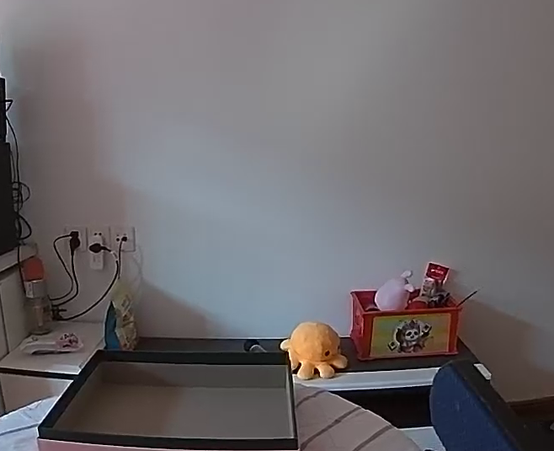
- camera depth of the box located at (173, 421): 0.62 m
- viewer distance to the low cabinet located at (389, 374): 1.46 m
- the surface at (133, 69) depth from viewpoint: 1.64 m
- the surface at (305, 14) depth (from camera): 1.64 m
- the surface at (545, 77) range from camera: 1.69 m
